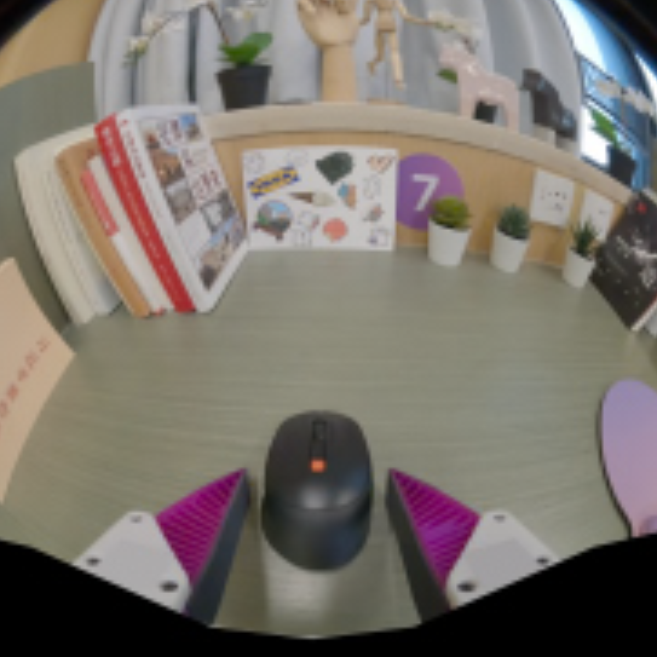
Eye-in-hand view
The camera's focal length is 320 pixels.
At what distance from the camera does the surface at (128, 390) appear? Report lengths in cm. 25.2 cm.
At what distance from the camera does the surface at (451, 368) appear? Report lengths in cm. 27.4 cm.
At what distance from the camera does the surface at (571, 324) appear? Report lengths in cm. 32.7 cm.
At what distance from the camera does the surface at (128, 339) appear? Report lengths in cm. 30.8 cm.
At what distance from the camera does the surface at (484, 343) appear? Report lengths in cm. 30.0 cm.
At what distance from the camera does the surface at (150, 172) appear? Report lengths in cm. 23.8 cm.
